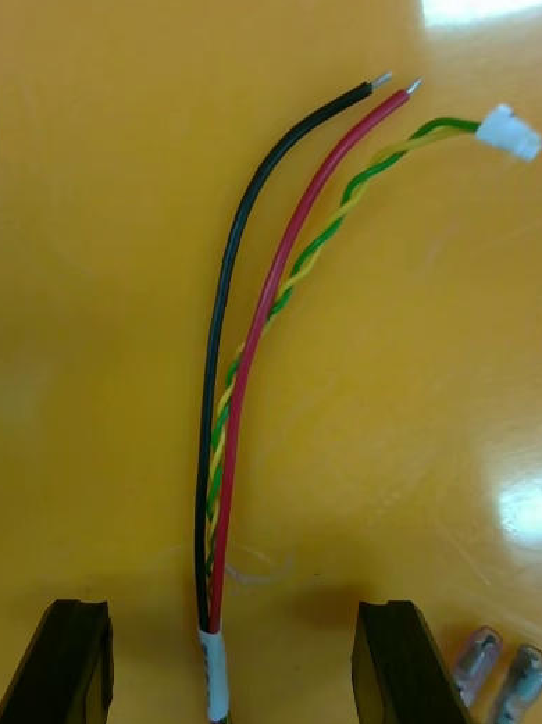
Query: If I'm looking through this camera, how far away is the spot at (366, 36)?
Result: approx. 3.0 inches
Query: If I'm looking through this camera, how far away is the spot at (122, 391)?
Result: approx. 3.6 inches
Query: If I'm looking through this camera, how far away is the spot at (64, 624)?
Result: approx. 3.6 inches
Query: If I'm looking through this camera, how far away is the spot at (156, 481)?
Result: approx. 3.8 inches
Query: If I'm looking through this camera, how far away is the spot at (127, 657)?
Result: approx. 4.4 inches
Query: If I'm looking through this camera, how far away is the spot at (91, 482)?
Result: approx. 3.8 inches
